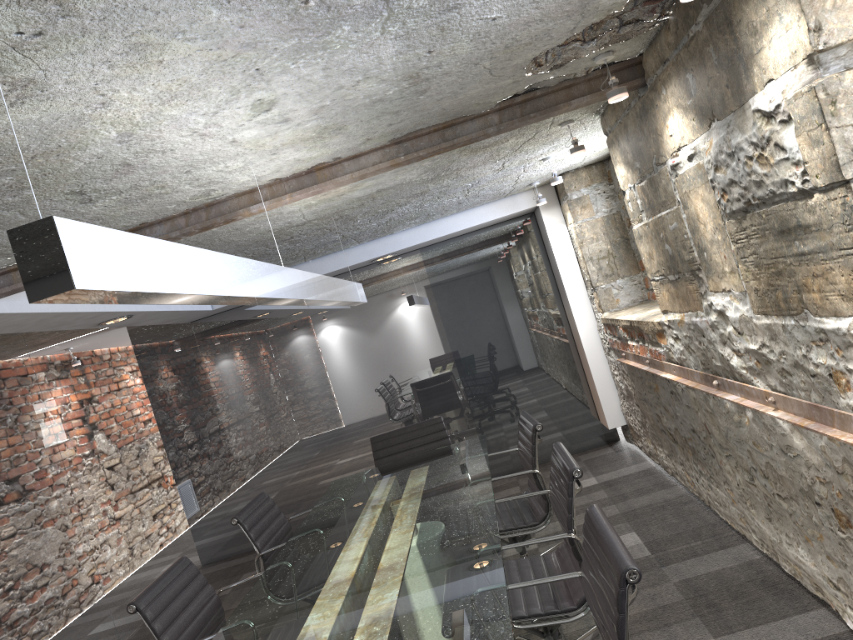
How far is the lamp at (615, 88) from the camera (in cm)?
268.8
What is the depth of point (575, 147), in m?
3.618
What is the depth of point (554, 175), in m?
4.489
